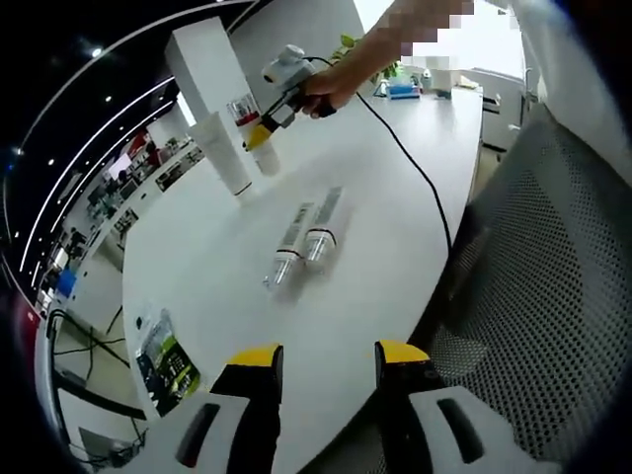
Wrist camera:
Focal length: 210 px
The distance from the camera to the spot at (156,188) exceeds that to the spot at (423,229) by 1.379 m.
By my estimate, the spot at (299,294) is 0.206 m from the camera.
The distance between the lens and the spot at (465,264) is 0.170 m.
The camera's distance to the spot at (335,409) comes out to 0.126 m.
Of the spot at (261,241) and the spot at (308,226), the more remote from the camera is the spot at (261,241).
